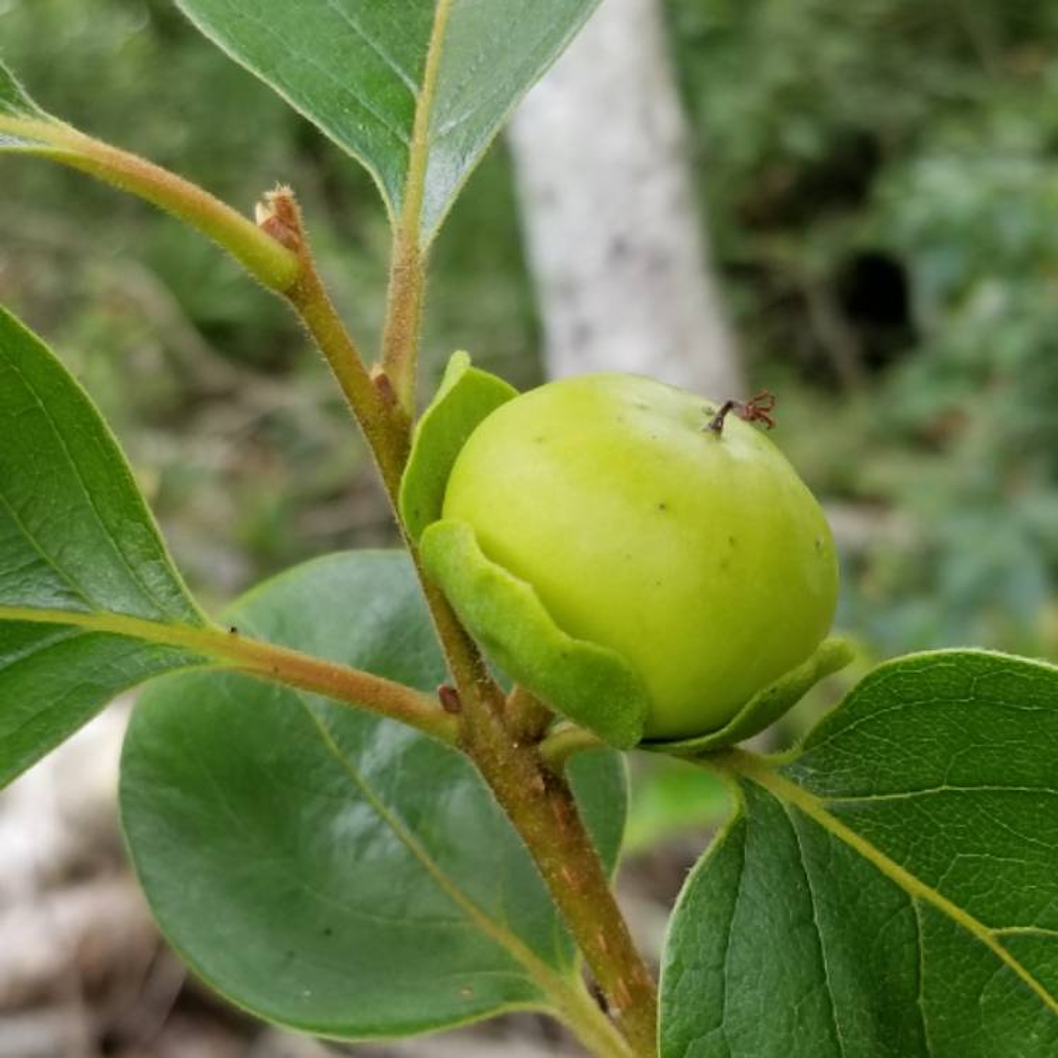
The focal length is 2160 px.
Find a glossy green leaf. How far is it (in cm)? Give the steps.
Pixel: (342, 831)
Edges: (215, 675), (490, 1013)
Span in the image = √((490 - 215)² + (1013 - 675)²) = 436 px
Physical span ≈ 3.1 cm
Distance from the camera = focal length · physical span / span in the image = 2160 · 3.1 / 436 = 15.4 cm
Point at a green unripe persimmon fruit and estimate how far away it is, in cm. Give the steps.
Pixel: (655, 538)
Edges: (491, 414), (807, 656)
Span in the image = √((807 - 491)² + (656 - 414)²) = 398 px
Physical span ≈ 2.1 cm
Distance from the camera = focal length · physical span / span in the image = 2160 · 2.1 / 398 = 11.4 cm
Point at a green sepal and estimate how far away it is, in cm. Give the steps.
Pixel: (533, 638)
Edges: (423, 533), (641, 737)
Span in the image = √((641 - 423)² + (737 - 533)²) = 299 px
Physical span ≈ 1.6 cm
Distance from the camera = focal length · physical span / span in the image = 2160 · 1.6 / 299 = 11.6 cm
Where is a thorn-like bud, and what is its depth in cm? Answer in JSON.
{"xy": [280, 216], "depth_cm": 12.7}
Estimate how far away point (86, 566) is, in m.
0.129
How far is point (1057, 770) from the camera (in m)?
0.118
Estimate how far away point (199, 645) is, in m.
0.129
